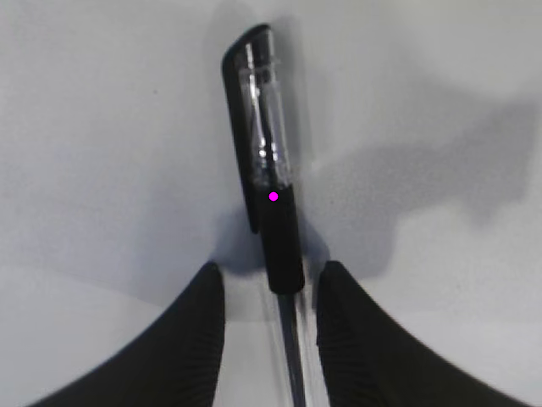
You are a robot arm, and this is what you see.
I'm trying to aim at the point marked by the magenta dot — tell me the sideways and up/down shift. 0.001 metres to the right / 0.028 metres up.
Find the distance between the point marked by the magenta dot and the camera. 0.104 metres.
